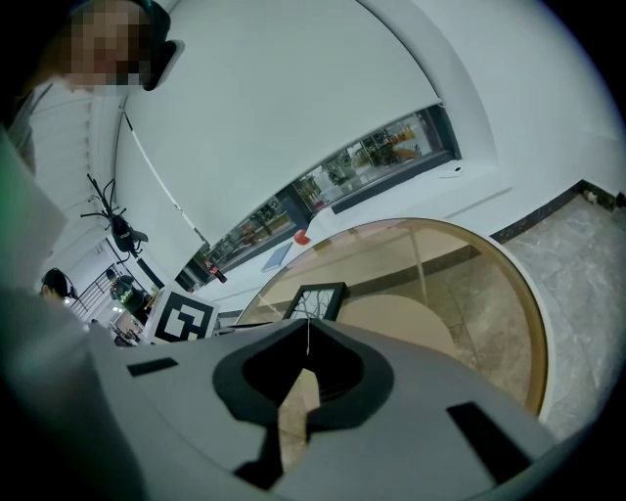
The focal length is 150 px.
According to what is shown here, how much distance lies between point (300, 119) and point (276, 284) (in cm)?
66.2

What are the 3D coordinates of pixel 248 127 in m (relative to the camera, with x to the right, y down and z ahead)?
(-0.297, -0.582, 0.556)

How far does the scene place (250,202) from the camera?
788 millimetres

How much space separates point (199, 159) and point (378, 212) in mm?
1041

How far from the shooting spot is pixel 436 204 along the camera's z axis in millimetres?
416

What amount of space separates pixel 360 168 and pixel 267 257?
2.850ft

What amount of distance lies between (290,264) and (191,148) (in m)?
0.96

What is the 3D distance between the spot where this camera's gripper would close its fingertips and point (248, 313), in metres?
0.36

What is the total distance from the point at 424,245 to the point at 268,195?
2.369 ft

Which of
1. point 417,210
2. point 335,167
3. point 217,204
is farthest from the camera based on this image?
point 335,167

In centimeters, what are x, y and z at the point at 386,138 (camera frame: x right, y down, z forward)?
(48.2, -71.0, 75.2)

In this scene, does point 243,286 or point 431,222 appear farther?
point 243,286

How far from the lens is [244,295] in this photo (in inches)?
39.99

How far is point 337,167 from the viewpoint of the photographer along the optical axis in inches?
36.77

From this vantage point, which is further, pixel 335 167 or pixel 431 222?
pixel 335 167

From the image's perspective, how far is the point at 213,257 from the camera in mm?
1564

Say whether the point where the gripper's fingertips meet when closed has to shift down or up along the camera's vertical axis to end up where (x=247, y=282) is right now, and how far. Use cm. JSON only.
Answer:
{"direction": "down", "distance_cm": 15.8}

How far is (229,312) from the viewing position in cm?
130.4

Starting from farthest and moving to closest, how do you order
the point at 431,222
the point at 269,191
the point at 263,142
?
the point at 269,191 > the point at 263,142 > the point at 431,222

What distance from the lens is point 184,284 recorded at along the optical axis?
2.13 m

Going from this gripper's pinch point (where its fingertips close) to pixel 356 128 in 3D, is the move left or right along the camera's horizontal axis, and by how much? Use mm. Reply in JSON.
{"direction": "right", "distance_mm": 189}

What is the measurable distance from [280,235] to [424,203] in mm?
833

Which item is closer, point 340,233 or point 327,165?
point 340,233

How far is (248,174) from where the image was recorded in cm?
69.5

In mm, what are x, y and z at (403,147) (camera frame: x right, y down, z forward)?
(593, -659, 748)

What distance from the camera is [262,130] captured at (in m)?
0.56

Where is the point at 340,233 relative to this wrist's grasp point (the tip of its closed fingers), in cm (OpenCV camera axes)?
(10.0, -10.4, 35.1)
